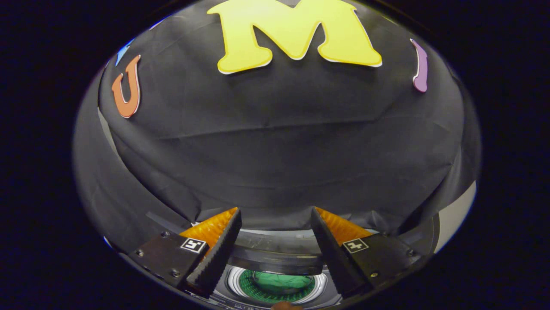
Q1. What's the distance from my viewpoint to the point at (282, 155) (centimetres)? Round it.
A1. It's roughly 43 centimetres from the lens.

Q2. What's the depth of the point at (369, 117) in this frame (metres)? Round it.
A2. Looks like 0.31 metres.

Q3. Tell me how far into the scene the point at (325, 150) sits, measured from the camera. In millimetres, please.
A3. Approximately 410 millimetres.

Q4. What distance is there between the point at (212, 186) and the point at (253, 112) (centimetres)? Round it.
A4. 49 centimetres or so.

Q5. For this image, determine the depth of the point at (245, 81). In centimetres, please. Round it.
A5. Its depth is about 26 centimetres.

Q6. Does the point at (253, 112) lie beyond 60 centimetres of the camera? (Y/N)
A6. N.

